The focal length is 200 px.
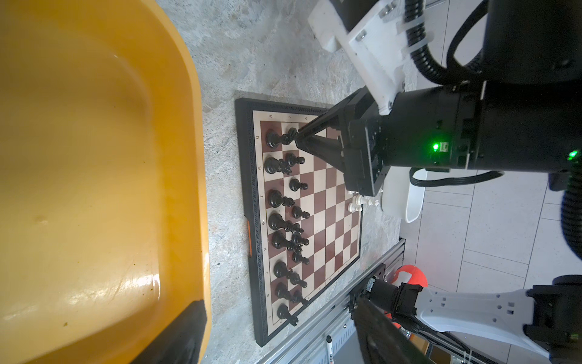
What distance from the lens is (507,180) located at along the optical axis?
56.7 cm

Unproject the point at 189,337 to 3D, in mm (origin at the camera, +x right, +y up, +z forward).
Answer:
(-34, -50, 77)

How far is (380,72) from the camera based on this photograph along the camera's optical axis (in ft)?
0.50

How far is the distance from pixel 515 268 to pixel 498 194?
0.20 m

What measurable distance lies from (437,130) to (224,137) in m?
0.18

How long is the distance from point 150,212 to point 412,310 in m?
0.52

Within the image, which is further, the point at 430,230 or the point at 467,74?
the point at 430,230

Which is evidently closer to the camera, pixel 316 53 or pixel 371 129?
pixel 371 129

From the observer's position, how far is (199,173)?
0.13 metres

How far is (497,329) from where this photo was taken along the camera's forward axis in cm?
29.3

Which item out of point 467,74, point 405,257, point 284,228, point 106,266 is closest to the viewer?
point 467,74

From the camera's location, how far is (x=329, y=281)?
14.81 inches

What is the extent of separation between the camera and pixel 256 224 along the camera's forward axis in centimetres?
23.7

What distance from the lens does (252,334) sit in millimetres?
277

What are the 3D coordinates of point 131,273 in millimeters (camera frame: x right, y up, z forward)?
(-122, -60, 166)

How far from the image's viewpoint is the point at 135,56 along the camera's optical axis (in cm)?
14.0

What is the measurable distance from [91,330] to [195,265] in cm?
9.4

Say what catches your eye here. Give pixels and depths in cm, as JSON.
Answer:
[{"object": "black pawn", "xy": [291, 133], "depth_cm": 24.8}]
